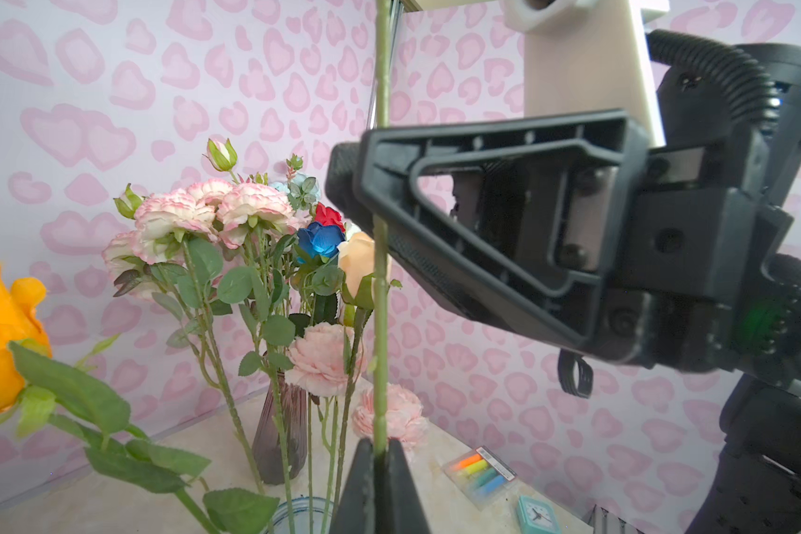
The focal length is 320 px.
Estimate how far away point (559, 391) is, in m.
0.692
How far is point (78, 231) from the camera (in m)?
0.469
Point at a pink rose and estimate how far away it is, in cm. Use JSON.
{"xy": [315, 351], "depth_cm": 27.2}
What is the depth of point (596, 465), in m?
0.663
